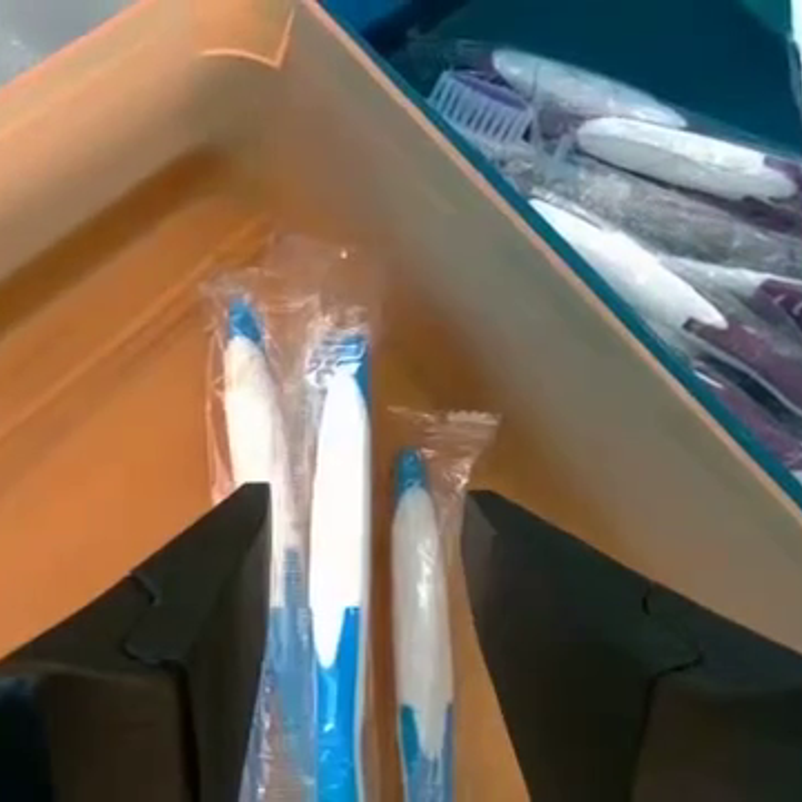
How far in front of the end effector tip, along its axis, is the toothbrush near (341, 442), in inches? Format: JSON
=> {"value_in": 1.5}
